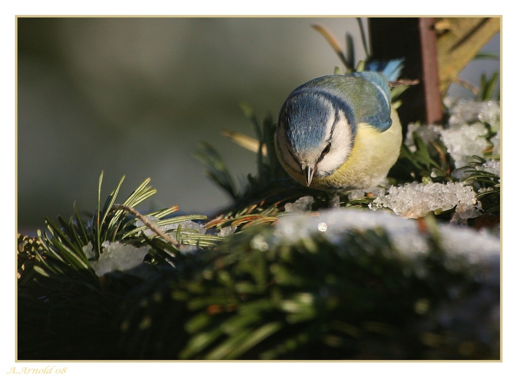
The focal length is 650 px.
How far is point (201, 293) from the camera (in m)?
0.155
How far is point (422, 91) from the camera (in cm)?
26.5
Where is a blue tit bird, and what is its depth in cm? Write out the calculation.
Location: (339, 132)
Edges: (282, 164), (390, 103)
Size in the image = sqrt((390 - 282)^2 + (164 - 103)^2) = 124 px
True size: about 5.0 cm
Distance = focal length * true size / size in the image = 650 * 5.0 / 124 = 26.2 cm
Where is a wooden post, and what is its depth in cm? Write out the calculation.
Location: (415, 63)
Edges: (395, 18), (432, 122)
Size in the image = sqrt((432 - 395)^2 + (122 - 18)^2) = 110 px
True size: about 4.6 cm
Distance = focal length * true size / size in the image = 650 * 4.6 / 110 = 27.2 cm
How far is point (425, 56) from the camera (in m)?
0.267
